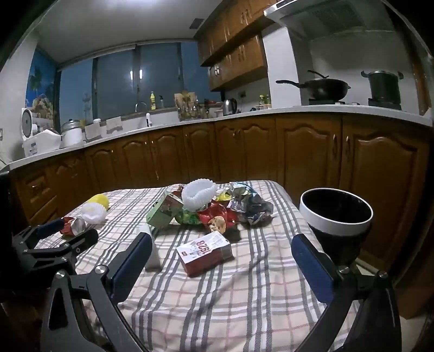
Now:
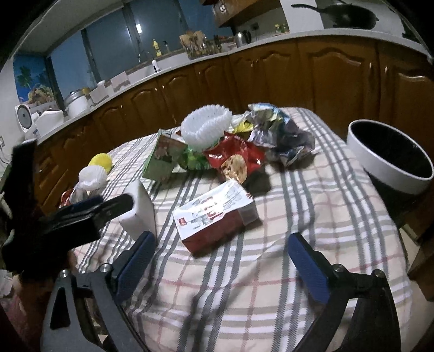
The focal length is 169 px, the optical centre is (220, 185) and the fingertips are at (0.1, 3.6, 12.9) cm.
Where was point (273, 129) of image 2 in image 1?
[245, 200]
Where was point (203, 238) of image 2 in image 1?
[197, 264]
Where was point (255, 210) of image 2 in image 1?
[230, 250]
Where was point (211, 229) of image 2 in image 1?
[203, 259]
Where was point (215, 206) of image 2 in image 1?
[205, 246]
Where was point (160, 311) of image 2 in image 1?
[168, 309]
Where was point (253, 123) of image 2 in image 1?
[231, 195]
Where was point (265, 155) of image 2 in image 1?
[237, 217]
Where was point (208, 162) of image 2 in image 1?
[199, 219]
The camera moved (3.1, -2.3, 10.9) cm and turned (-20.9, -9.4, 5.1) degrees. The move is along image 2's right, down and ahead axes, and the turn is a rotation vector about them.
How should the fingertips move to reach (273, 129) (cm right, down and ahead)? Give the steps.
Match in image 1: (245, 200)
Lens distortion: small
With the camera's turn undone = (245, 200) rotated by (20.9, 9.4, -5.1) degrees = (275, 132)
Disparity in y = 132 - 129 = 3 px, too small to triangulate
Estimated depth ≈ 20.0 cm
Right of the camera ≈ 6.8 cm
Down from the camera ≈ -7.3 cm
Offset = (right, down, depth) - fingertips = (6.8, -7.3, 20.0) - (0.1, 3.6, 12.9) = (6.7, -10.9, 7.1) cm
Is that point where the fingertips would close? no
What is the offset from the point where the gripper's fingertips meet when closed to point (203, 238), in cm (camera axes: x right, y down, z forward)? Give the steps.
Match in image 1: (197, 264)
Lens distortion: too large to triangulate
Estimated depth ≈ 16.2 cm
Right of the camera ≈ -1.8 cm
Down from the camera ≈ 5.2 cm
Offset = (right, down, depth) - fingertips = (-1.8, 5.2, 16.2) - (0.1, 3.6, 12.9) = (-1.9, 1.6, 3.3) cm
Is that point where the fingertips would close? no
